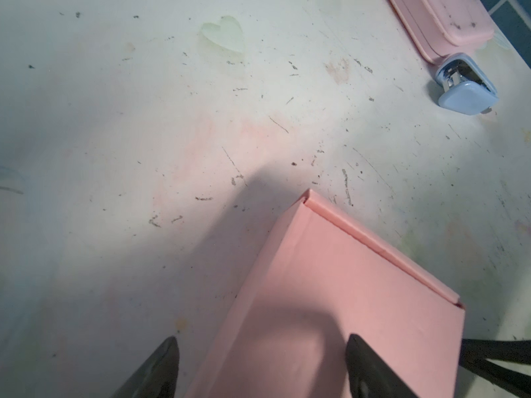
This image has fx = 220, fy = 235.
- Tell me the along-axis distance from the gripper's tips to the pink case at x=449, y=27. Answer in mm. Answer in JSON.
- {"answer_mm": 208}
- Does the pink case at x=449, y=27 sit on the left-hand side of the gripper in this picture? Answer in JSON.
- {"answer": false}
